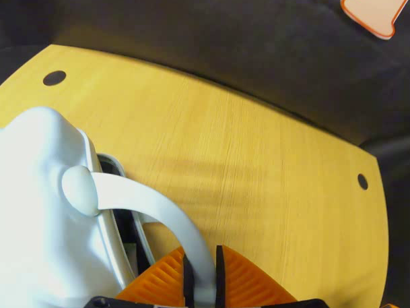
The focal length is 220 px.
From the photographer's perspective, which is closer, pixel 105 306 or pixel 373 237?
pixel 105 306

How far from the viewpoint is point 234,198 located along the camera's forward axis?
37.2cm

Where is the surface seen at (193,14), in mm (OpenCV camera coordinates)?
(-24, -297, 323)

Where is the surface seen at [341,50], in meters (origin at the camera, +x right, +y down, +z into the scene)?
(0.260, -0.232, 0.308)

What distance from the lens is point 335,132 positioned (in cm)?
53.9

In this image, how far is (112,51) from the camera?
17.49 inches

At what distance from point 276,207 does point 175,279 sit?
0.335 meters

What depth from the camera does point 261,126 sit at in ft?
1.566

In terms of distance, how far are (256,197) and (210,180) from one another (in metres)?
0.095

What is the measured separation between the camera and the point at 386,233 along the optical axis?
0.462 m

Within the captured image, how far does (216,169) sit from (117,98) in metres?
0.254

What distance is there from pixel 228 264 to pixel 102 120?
356 mm

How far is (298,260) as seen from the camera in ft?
1.138

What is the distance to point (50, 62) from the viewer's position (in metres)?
0.392

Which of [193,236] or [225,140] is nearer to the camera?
[193,236]

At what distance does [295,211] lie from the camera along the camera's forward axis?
0.396 metres

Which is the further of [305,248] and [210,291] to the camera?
[305,248]
